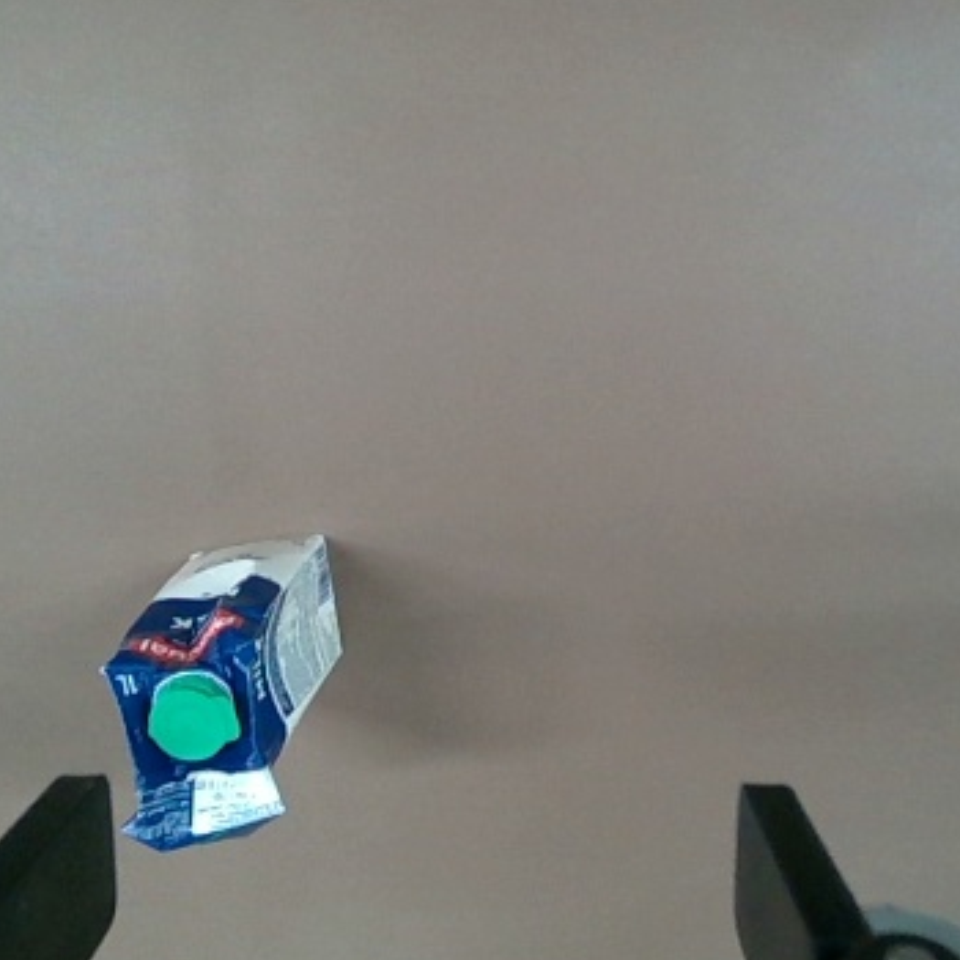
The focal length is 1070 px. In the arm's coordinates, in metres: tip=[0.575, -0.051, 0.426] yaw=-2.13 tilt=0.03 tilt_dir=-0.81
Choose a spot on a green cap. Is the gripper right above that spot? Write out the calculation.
Green cap: at (190, 722)
Spot straight below the gripper: (473, 468)
Error right in the picture ≈ -0.106 m
Error up in the picture ≈ -0.071 m
Picture right, in the arm's axes = (cos(yaw), sin(yaw)) = (cos(-2.13), sin(-2.13)) = (-0.531, -0.848)
Picture up, in the arm's axes = (-sin(yaw), cos(yaw)) = (0.848, -0.531)
Move = error right × picture right + error up × picture up = -0.106 × (-0.531, -0.848) + (-0.071) × (0.848, -0.531) = (-0.004, 0.128) m
Target = tip + move = (0.575, -0.051) + (-0.004, 0.128) = (0.571, 0.077) m
Length of the move = √((-0.004)² + 0.128²) = 0.128 m
Lined up (within 0.02 m)? 0.128 ≥ 0.02, so no
